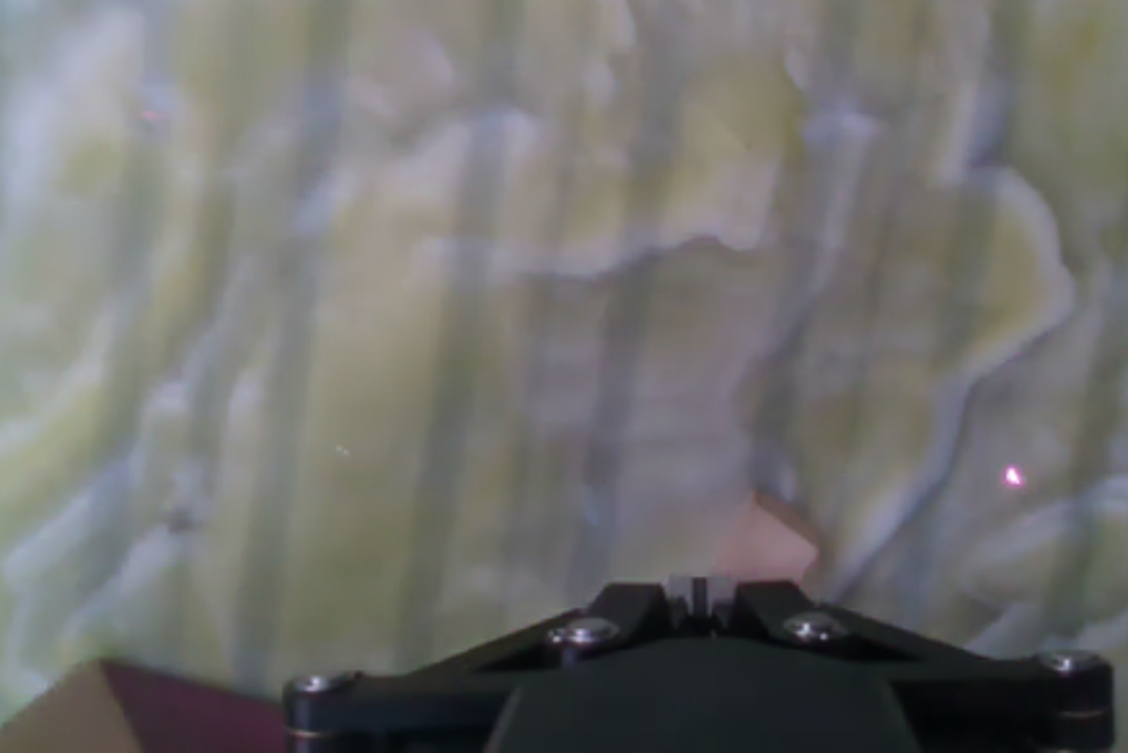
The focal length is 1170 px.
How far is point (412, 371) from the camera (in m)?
0.290
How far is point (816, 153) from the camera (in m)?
0.284
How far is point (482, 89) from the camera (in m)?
0.282
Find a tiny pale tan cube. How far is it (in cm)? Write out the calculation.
Position in the image: (777, 539)
Opposite edges: (728, 530), (817, 555)
Size in the image = √((817 − 728)² + (555 − 530)²) = 92 px
True size ≈ 2.3 cm
Depth = focal length × true size / size in the image = 1170 × 2.3 / 92 = 29.2 cm
